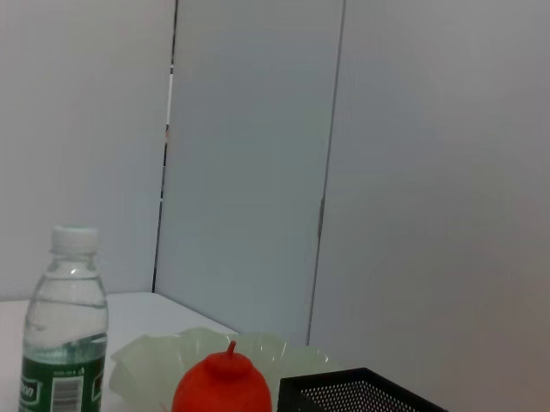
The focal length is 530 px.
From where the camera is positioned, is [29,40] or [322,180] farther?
[29,40]

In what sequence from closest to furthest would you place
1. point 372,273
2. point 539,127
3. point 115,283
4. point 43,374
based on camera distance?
point 43,374, point 539,127, point 372,273, point 115,283

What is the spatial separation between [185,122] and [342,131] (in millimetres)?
360

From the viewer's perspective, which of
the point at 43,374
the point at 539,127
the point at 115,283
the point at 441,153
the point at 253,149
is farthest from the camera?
the point at 115,283

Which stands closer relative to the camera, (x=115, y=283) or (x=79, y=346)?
(x=79, y=346)

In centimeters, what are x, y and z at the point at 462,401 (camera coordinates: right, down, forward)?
(18.0, 18.8, 50.8)

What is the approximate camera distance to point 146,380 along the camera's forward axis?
19.32 inches

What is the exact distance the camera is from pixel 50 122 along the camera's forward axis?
2.705 feet

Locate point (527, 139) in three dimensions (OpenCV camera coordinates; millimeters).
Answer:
(223, -59, 467)

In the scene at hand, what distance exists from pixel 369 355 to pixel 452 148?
0.812 ft

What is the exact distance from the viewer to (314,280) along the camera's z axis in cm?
66.3

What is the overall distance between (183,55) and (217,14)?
109mm

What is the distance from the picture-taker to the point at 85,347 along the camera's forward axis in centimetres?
39.2

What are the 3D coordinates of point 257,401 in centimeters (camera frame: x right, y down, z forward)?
(-1.5, 16.4, 44.4)

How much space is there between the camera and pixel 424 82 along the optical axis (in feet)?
1.800

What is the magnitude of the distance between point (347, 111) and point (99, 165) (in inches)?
17.93

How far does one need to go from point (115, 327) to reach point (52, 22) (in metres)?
0.463

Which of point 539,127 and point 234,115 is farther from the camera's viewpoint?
point 234,115

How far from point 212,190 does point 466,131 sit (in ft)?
1.426

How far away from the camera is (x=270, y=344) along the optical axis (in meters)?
0.578

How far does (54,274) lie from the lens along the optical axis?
391 millimetres

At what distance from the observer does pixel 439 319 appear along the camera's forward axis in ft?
1.735

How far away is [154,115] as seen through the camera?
0.927 m
